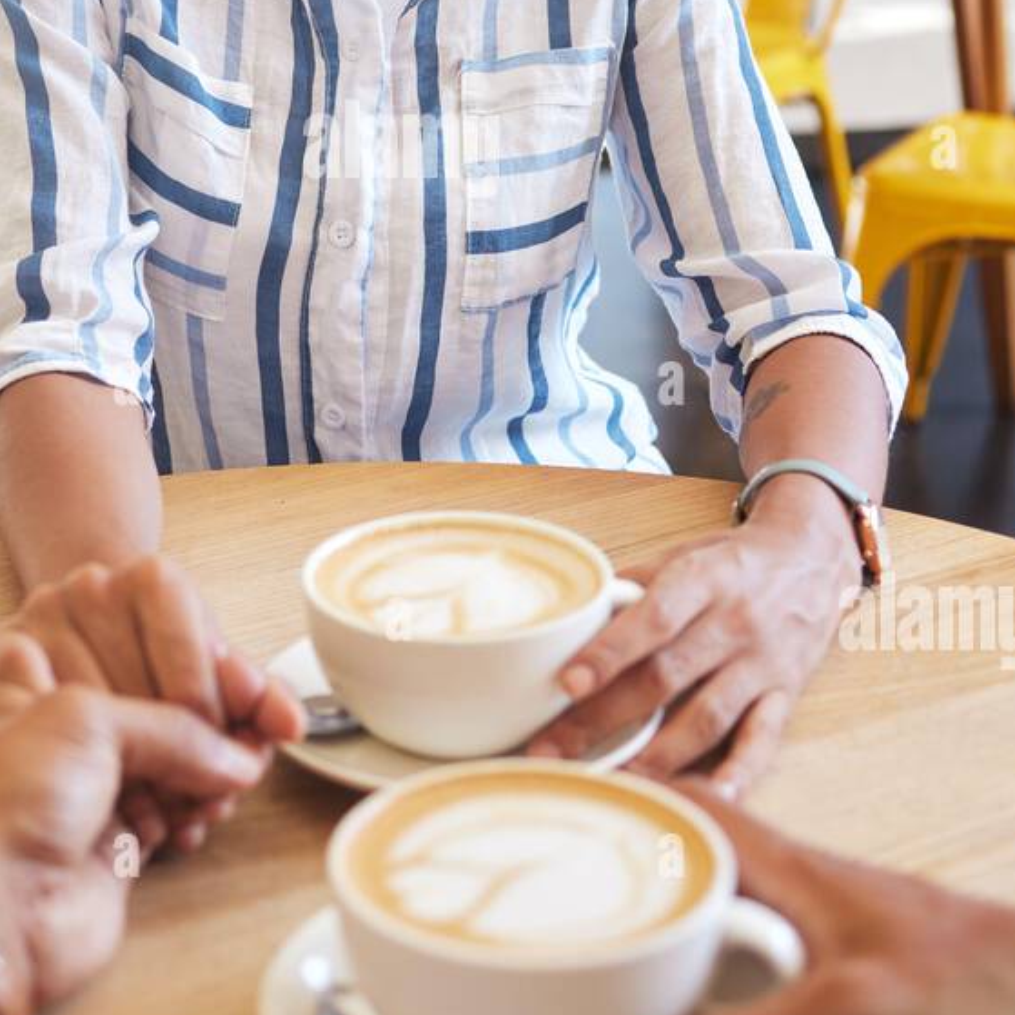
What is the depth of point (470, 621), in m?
0.85
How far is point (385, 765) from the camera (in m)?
0.88
